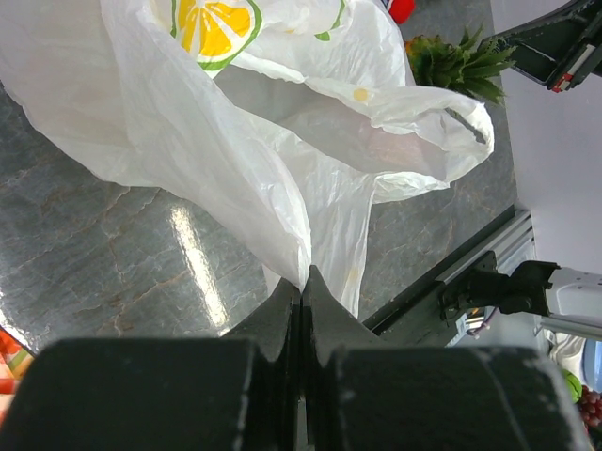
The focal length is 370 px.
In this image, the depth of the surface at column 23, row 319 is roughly 11.5 inches.
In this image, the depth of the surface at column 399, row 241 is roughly 22.7 inches.
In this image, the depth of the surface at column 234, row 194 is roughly 5.0 inches.
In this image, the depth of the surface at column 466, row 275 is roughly 26.9 inches.
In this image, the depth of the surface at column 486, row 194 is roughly 29.4 inches.
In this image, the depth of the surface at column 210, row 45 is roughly 7.2 inches.
